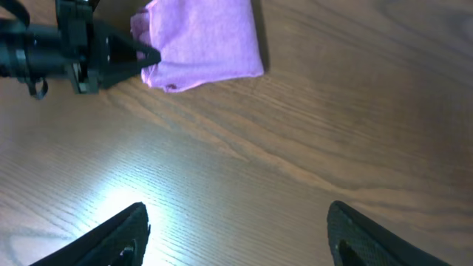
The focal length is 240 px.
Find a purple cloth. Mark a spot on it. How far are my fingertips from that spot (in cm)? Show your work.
Where the fingertips would meet: at (233, 220), depth ≈ 9.5 cm
Purple cloth: at (201, 32), depth ≈ 31.4 cm
Ahead = object depth - fingertip depth = 31.4 - 9.5 = 21.9 cm
Right of the fingertips ≈ -4.3 cm
Down from the fingertips ≈ -16.5 cm
Distance = √(ahead² + right² + down²) = √(21.9² + (-4.3)² + (-16.5)²) = 27.8 cm
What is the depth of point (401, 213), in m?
0.298
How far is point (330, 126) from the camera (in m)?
0.308
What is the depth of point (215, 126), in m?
0.315
